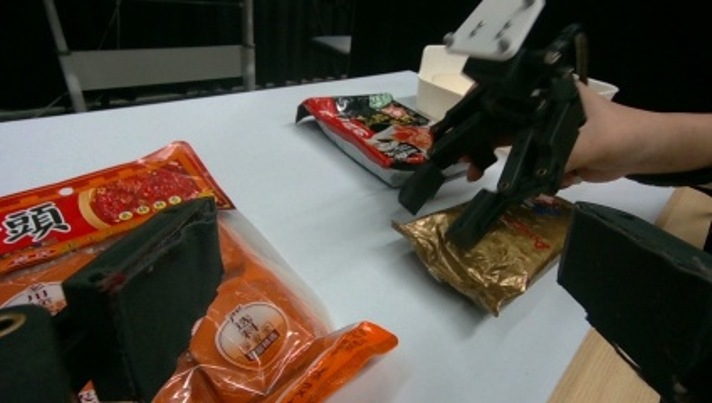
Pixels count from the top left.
Report the depth value at pixel x=109, y=237.
[1] 29 mm
[2] 236 mm
[3] 117 mm
[4] 58 mm
Answer: [2] 236 mm
Depth to pixel x=195, y=136, please.
[1] 673 mm
[2] 1958 mm
[3] 395 mm
[4] 1148 mm
Answer: [3] 395 mm
Compute the depth of pixel x=190, y=229 in camera coordinates.
[1] 27 mm
[2] 75 mm
[3] 45 mm
[4] 125 mm
Answer: [2] 75 mm
From this vantage point, how far off is pixel x=371, y=71?
[1] 1643 mm
[2] 2423 mm
Answer: [1] 1643 mm
